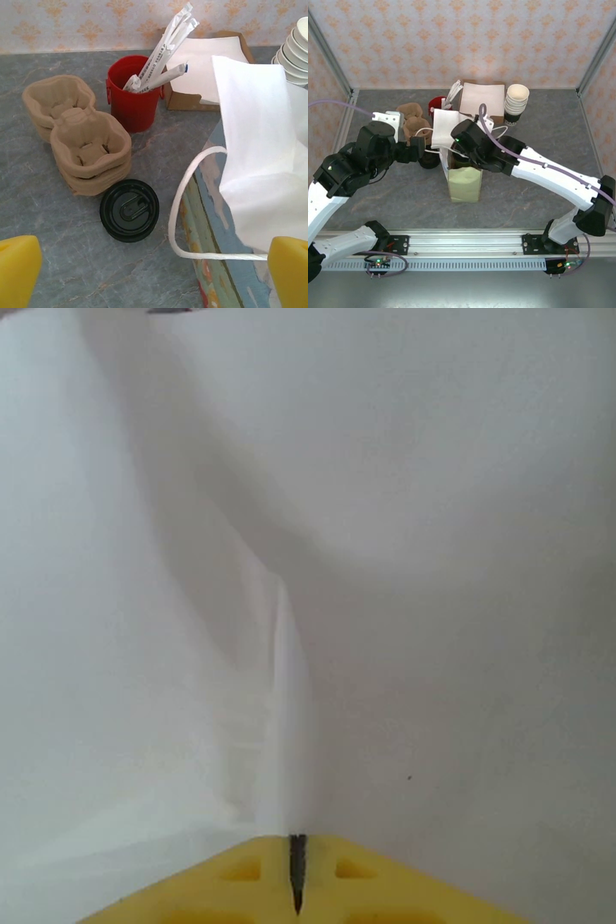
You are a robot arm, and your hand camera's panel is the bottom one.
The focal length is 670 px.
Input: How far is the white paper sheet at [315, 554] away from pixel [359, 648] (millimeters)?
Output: 20 millimeters
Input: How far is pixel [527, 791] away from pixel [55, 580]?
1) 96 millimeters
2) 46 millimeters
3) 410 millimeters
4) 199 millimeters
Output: 1)
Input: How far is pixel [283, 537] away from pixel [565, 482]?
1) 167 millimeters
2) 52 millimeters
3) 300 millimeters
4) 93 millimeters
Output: 2)
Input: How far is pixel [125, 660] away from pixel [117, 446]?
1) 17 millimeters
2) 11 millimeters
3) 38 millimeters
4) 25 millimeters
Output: 3)
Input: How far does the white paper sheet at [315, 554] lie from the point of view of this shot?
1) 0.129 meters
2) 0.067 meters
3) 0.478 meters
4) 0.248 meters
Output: 1)
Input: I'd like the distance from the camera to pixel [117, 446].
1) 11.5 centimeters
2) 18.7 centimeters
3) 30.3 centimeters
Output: 1)
